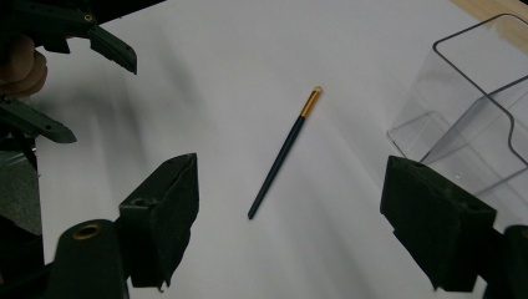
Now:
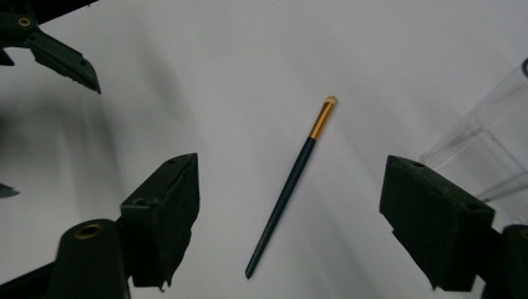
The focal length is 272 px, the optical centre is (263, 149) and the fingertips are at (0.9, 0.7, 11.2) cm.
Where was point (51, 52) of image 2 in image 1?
[106, 39]
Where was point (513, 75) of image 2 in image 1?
[431, 54]
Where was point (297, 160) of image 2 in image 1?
[287, 137]
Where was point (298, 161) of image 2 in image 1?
[289, 136]
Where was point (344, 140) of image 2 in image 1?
[327, 121]
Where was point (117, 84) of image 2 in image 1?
[142, 77]
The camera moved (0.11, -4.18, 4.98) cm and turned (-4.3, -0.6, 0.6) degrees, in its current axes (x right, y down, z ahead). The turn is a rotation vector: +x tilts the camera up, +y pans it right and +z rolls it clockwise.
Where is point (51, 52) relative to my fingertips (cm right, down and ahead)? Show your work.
Same point in image 1: (106, 39)
Lens distortion: small
Without the rotation = (106, 39) rotated by (4.3, 0.6, -0.6) degrees = (103, 17)
Parallax in x = 103 − 51 = 52 px
Pixels from centre = 103 − 263 = -160 px
Depth = (focal length × move right − pixels from centre × move ahead) ÷ parallax = (272 × 0.11 − (-160) × 4.98) ÷ 52 = (29.92 − (-796.8)) ÷ 52 = 826.72 ÷ 52 = 15.9 cm
Right of the camera ≈ -12.6 cm
Down from the camera ≈ -5.7 cm
Offset = (right, down, depth) − fingertips = (-12.6, -5.7, 15.9) − (0.9, 0.7, 11.2) = (-13.5, -6.4, 4.7) cm
Would the fingertips close on that exact spot? no
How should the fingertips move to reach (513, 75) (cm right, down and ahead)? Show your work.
Same point in image 1: (431, 54)
Lens distortion: small
Without the rotation = (431, 54) rotated by (4.3, 0.6, -0.6) degrees = (439, 28)
Parallax in x = 439 − 513 = -74 px
Pixels from centre = 439 − 263 = 176 px
Depth = (focal length × move right − pixels from centre × move ahead) ÷ parallax = (272 × 0.11 − 176 × 4.98) ÷ (-74) = (29.92 − 876.48) ÷ (-74) = -846.56 ÷ (-74) = 11.4 cm
Right of the camera = (x − centre x) × depth ÷ focal length = (513 − 263) × 11.4 ÷ 272 = 10.5 cm
Down from the camera = (y − centre y) × depth ÷ focal length = (75 − 149) × 11.4 ÷ 272 = -3.1 cm
Offset = (right, down, depth) − fingertips = (10.5, -3.1, 11.4) − (0.9, 0.7, 11.2) = (9.6, -3.8, 0.2) cm
Would the fingertips close on that exact spot? no
